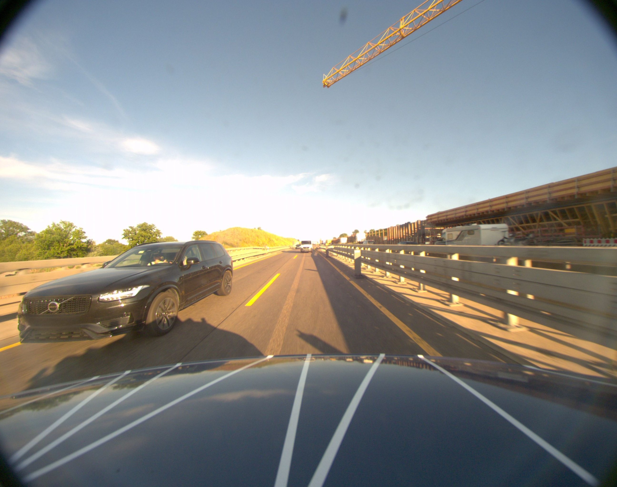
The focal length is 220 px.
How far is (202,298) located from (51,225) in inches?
4463

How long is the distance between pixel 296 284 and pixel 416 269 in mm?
4784

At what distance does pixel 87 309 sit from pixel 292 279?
7551mm

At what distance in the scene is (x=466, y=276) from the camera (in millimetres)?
4094

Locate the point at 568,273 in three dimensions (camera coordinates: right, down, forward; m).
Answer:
(3.07, 0.33, 2.58)

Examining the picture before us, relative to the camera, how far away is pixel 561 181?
16275 mm

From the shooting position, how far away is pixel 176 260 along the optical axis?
18.2 ft

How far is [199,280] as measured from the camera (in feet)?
17.3

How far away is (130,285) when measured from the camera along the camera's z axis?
3.72 meters

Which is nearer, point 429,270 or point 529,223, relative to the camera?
point 429,270

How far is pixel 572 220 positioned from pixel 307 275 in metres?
22.3

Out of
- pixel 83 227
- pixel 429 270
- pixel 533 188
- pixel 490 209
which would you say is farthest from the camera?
pixel 83 227

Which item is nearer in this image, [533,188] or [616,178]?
[616,178]

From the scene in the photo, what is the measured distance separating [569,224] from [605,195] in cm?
525

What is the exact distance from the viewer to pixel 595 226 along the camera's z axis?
16.0m

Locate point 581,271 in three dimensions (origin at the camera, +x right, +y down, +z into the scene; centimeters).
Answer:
(308, 29, 246)

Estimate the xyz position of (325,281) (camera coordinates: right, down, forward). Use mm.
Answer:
(708, 1567, 9526)

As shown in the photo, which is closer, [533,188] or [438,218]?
[533,188]

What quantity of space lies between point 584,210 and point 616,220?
299 cm

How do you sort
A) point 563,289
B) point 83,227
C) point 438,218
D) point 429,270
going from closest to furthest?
point 429,270
point 563,289
point 438,218
point 83,227

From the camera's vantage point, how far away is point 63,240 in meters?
76.4

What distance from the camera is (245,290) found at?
8174 mm

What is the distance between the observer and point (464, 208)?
86.9 ft
